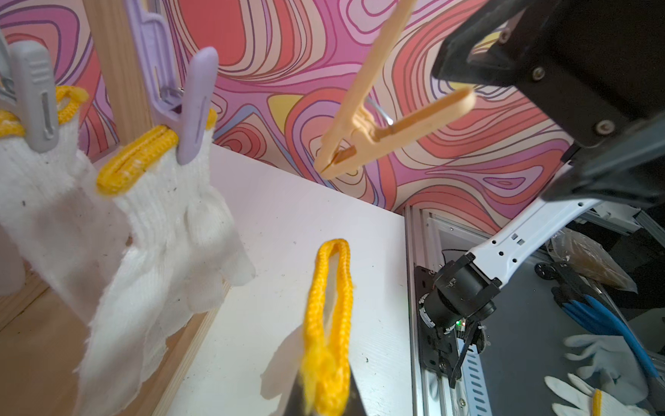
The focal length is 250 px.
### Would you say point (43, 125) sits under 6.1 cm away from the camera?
No.

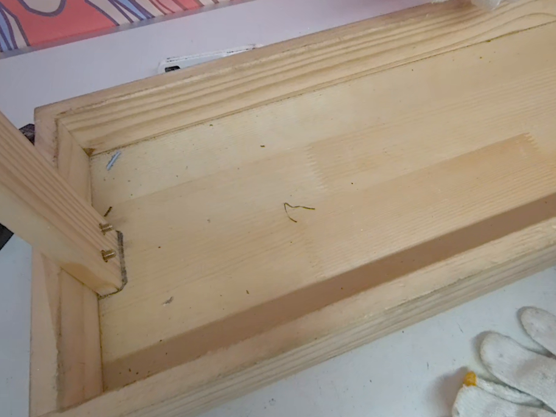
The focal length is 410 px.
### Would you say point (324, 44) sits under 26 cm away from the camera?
No.

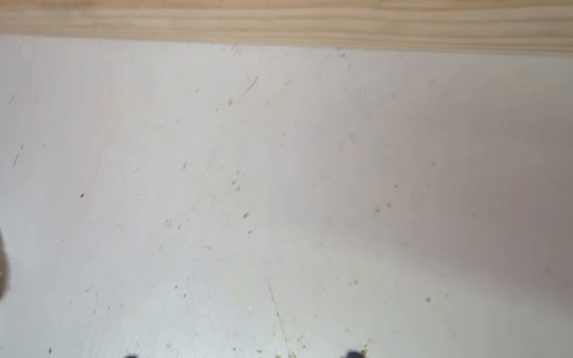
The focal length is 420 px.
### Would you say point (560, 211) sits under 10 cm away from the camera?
No.

